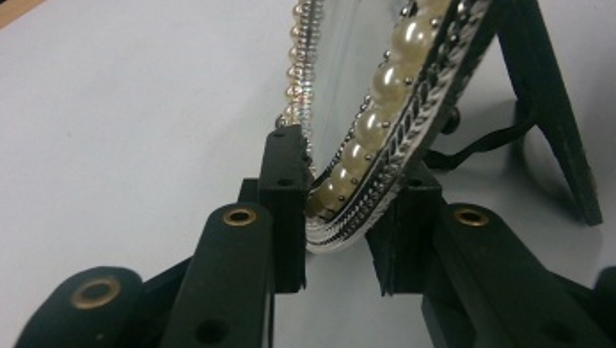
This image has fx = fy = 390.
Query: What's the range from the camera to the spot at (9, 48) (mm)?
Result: The spot at (9, 48) sits about 267 mm away.
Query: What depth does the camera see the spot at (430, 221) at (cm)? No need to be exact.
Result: Its depth is about 8 cm.
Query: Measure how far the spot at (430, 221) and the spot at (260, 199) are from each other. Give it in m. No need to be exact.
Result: About 0.04 m apart.
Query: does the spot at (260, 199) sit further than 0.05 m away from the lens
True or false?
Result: True
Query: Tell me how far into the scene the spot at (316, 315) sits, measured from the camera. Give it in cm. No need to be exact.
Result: 13 cm, roughly.
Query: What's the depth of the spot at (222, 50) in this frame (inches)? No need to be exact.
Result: Estimated at 9 in.
